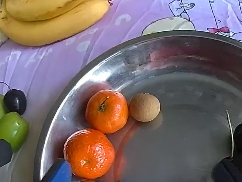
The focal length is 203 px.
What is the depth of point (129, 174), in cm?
16.3
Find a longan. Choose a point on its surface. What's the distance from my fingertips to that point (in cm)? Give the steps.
Where the fingertips would meet: pixel (143, 160), depth: about 12.9 cm
Longan: pixel (144, 107), depth: about 16.6 cm
Forward = object depth - fingertip depth = 16.6 - 12.9 = 3.7 cm
Right of the fingertips: about 0.2 cm
Down from the fingertips: about -3.4 cm
Total distance = sqrt(forward^2 + right^2 + down^2) = sqrt(3.7^2 + 0.2^2 + (-3.4)^2) = 5.0 cm
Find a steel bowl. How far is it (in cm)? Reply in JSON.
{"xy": [203, 56], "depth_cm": 18.1}
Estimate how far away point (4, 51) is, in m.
0.254
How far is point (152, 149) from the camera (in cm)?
17.0
